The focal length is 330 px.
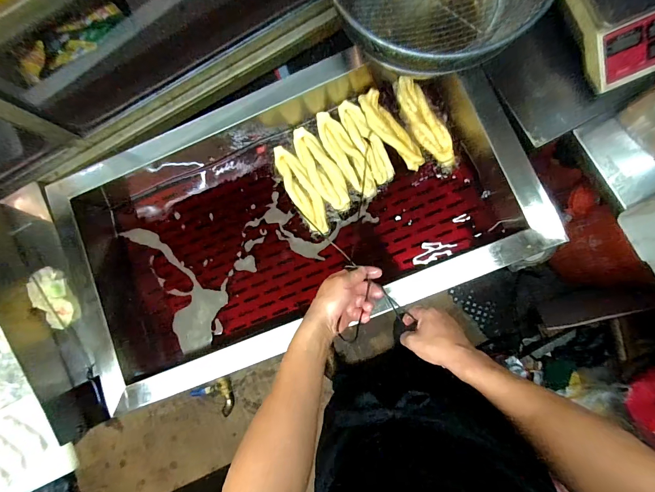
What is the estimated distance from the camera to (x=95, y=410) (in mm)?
717

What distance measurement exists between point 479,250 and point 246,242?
1.672ft

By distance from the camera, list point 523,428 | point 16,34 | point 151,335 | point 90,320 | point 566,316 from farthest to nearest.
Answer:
point 566,316 > point 151,335 > point 90,320 > point 16,34 > point 523,428

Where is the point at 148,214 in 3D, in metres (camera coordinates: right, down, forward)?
(-0.437, -0.077, 0.796)

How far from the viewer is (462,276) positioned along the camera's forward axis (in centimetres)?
66.7

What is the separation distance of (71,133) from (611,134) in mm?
1121

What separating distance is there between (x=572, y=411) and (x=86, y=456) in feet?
6.563

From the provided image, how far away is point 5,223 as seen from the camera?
740 millimetres

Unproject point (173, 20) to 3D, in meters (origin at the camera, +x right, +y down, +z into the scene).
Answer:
(-0.332, -0.484, 0.700)

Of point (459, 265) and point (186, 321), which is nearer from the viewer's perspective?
point (459, 265)

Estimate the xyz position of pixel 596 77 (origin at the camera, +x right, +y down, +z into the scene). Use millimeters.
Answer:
(500, -314, 606)

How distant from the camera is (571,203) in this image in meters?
0.788

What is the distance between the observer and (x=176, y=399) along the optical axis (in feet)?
4.945

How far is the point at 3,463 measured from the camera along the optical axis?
64.8cm

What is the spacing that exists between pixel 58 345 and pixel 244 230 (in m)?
0.460

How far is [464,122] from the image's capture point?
0.696 m

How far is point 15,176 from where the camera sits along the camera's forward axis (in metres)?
0.786

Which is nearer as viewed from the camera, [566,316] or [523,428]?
[523,428]

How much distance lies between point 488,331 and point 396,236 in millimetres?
737

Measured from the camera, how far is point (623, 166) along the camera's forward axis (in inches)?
24.21

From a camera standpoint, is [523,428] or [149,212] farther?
[149,212]

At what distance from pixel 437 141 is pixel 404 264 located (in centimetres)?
29.1

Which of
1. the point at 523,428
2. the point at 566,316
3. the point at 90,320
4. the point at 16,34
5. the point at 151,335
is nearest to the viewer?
the point at 523,428
